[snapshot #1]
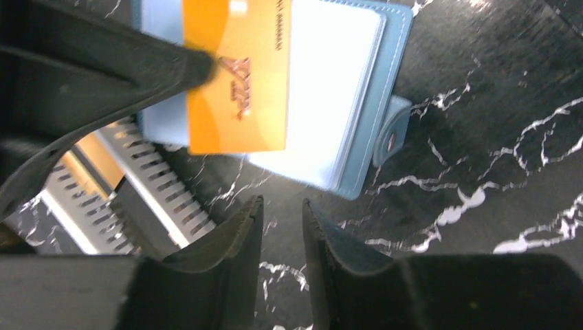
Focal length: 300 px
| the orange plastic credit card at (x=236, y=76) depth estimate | 15.4 cm. |
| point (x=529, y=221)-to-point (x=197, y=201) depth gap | 8.5 cm. |
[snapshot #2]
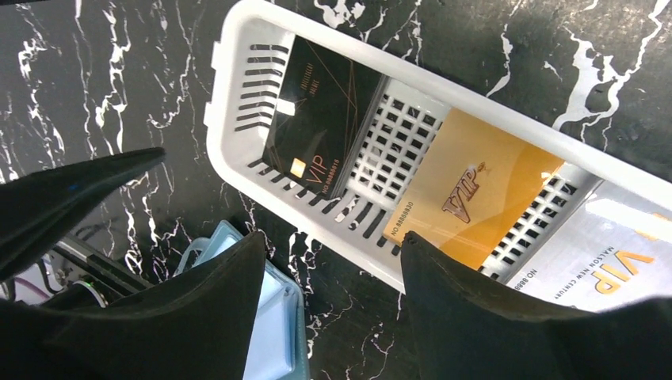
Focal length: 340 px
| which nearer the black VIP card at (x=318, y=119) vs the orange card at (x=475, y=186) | The orange card. |
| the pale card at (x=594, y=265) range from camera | 16.2 cm. |
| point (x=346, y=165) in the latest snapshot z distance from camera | 20.5 cm. |
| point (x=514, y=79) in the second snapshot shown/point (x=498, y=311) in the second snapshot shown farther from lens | Point (x=514, y=79) in the second snapshot shown. |
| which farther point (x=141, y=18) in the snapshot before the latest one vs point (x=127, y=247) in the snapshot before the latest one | Point (x=127, y=247) in the snapshot before the latest one. |
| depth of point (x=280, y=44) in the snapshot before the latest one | 15.5 cm. |
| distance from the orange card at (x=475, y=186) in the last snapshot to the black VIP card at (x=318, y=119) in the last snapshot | 9.3 cm. |
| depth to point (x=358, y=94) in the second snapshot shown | 18.3 cm. |
